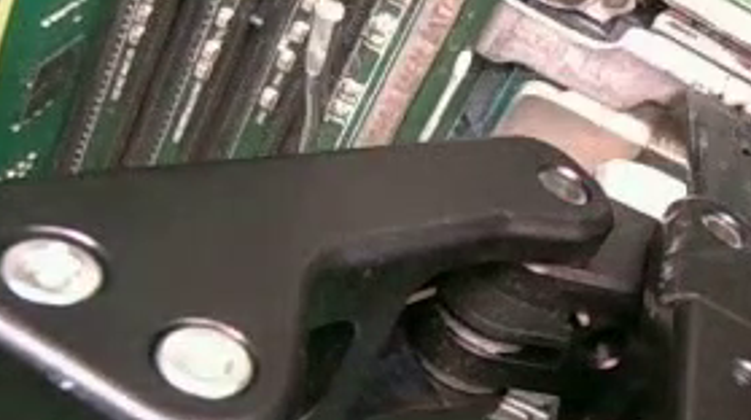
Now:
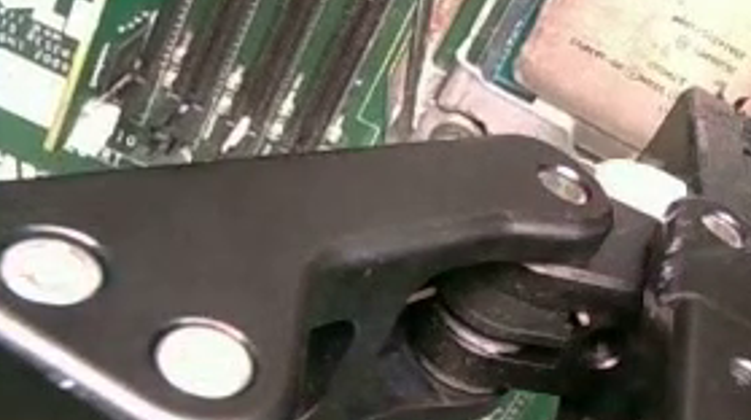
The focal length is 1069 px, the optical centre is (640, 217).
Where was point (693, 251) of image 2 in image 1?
on the gripper
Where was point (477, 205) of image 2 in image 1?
on the gripper
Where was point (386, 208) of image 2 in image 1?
on the gripper
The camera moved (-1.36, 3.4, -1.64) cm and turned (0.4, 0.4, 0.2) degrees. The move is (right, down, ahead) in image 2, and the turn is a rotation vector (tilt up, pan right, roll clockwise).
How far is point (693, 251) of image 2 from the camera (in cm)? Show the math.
In image 1: it moves with the camera, so can't triangulate
Depth by eye ≈ 11.5 cm
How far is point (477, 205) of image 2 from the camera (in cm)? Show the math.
In image 1: it moves with the camera, so can't triangulate
Depth by eye ≈ 10.1 cm
